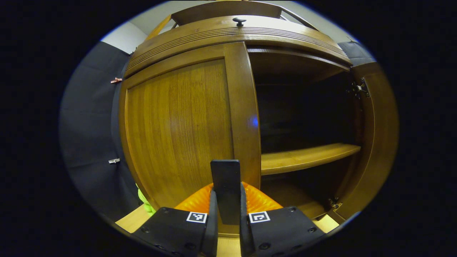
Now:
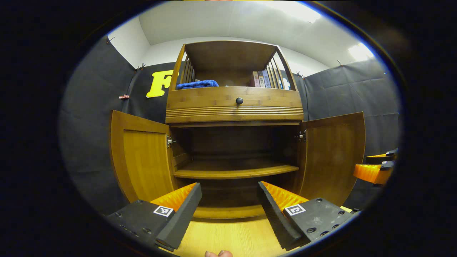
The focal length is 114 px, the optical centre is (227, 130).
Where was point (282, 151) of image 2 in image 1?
[323, 123]
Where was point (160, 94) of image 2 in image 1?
hidden
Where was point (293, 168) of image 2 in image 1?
[353, 148]
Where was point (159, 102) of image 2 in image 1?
hidden
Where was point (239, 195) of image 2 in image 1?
hidden
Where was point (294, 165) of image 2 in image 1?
[350, 142]
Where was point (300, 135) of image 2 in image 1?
[358, 87]
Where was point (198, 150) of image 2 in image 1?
hidden
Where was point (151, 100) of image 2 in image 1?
hidden
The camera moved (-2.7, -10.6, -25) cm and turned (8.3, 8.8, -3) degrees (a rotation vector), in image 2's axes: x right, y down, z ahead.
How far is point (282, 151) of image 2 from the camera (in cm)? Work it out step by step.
Match in image 1: (323, 123)
Lens distortion: too large to triangulate
Estimated depth ≈ 60.3 cm
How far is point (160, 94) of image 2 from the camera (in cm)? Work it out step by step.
Match in image 1: hidden, so can't triangulate
Estimated depth ≈ 81.6 cm
